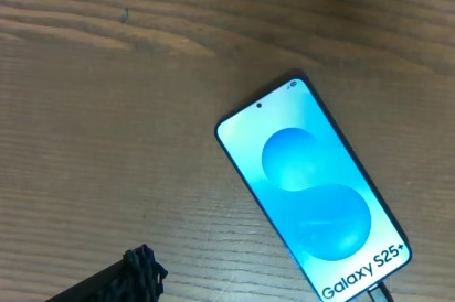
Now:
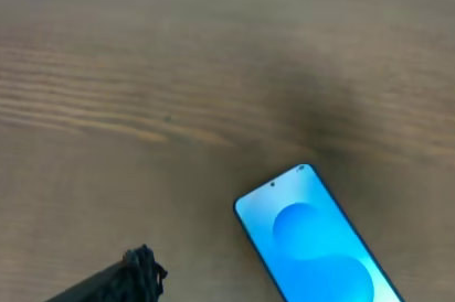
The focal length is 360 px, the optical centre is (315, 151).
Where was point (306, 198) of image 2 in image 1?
[299, 122]
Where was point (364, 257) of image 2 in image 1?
[363, 187]
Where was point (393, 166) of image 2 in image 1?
[405, 78]
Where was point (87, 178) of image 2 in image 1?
[42, 98]
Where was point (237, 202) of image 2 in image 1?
[220, 127]
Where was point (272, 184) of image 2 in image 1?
[258, 105]
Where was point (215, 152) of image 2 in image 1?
[189, 63]
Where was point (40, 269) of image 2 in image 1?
[15, 202]
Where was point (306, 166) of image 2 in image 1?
[299, 82]
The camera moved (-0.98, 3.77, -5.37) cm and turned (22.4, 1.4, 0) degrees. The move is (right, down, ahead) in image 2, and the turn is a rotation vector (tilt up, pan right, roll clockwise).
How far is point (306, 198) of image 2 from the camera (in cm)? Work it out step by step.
Match in image 1: (299, 122)
Lens distortion: small
With the camera's turn undone = (299, 122) rotated by (-22.4, -1.4, 0) degrees = (289, 267)
Shift in y = 267 - 198 = 69 px
Pixels from centre = 267 - 151 = 116 px
Depth = (focal length × move down - pixels from centre × move ahead) / shift = (360 × 3.77 - 116 × (-5.37)) / 69 = (1357.2 - (-622.92)) / 69 = 1980.12 / 69 = 28.7 cm
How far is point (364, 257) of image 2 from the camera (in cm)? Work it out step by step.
Match in image 1: (363, 187)
Lens distortion: small
With the camera's turn undone = (363, 187) rotated by (-22.4, -1.4, 0) degrees = (360, 343)
Shift in y = 343 - 257 = 86 px
Pixels from centre = 343 - 151 = 192 px
Depth = (focal length × move down - pixels from centre × move ahead) / shift = (360 × 3.77 - 192 × (-5.37)) / 86 = (1357.2 - (-1031.04)) / 86 = 2388.24 / 86 = 27.8 cm
